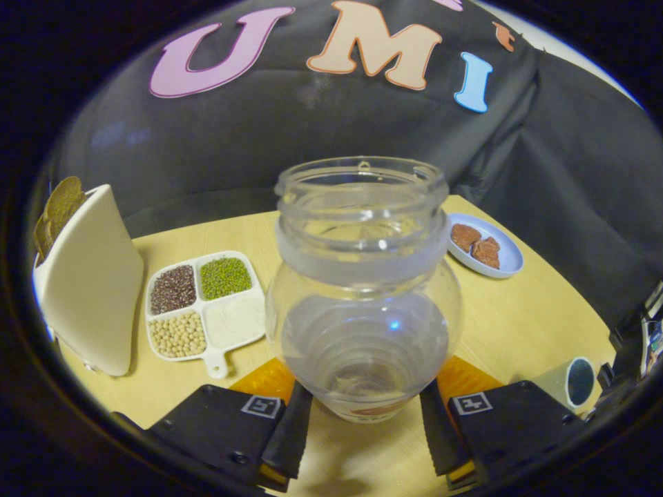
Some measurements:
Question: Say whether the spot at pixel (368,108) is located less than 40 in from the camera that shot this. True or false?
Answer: True.

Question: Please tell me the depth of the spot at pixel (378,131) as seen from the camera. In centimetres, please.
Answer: ~49.0 cm.

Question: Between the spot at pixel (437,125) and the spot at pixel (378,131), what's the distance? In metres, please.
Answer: ~0.209 m.

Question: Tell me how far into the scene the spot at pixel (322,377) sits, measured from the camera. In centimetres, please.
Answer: ~7.4 cm.

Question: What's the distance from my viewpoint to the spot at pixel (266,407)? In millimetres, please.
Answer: ~63 mm.

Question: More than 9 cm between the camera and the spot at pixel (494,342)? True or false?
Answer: True.

